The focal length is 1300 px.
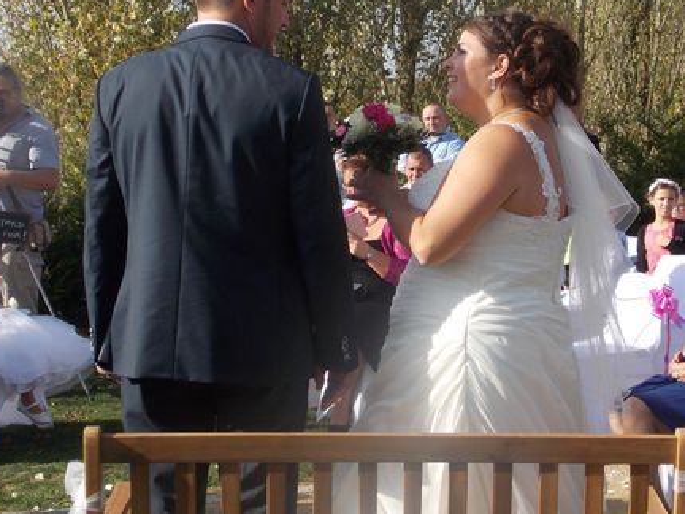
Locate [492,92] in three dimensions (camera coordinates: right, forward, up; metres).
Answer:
(0.43, 3.75, 0.48)

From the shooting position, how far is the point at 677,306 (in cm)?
699

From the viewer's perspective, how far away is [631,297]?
7066 mm

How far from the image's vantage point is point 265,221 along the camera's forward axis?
3229 millimetres

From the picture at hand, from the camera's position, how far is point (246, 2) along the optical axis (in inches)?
132

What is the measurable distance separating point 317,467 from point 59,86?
12.4m

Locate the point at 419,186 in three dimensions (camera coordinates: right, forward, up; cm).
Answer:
(23, 379, 21)

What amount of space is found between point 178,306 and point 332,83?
13907 mm

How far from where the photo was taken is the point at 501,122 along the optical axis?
361 cm

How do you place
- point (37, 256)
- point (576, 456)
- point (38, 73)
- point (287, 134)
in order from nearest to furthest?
point (576, 456) < point (287, 134) < point (37, 256) < point (38, 73)

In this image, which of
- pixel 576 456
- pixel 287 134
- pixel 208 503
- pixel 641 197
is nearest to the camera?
pixel 576 456

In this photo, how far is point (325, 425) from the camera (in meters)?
8.19

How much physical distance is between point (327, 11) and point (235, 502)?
47.4 feet

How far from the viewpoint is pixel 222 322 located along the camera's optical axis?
126 inches

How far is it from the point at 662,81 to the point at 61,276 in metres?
12.3

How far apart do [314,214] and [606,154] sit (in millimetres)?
16935

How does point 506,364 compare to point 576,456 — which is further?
point 506,364

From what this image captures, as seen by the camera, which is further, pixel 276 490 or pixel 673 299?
pixel 673 299

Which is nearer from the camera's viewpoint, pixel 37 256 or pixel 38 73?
pixel 37 256

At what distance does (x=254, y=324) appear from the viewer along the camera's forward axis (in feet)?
10.6

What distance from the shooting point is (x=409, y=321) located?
148 inches

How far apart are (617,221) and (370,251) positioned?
194 centimetres

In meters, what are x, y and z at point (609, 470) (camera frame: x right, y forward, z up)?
(1.48, 7.19, -1.18)
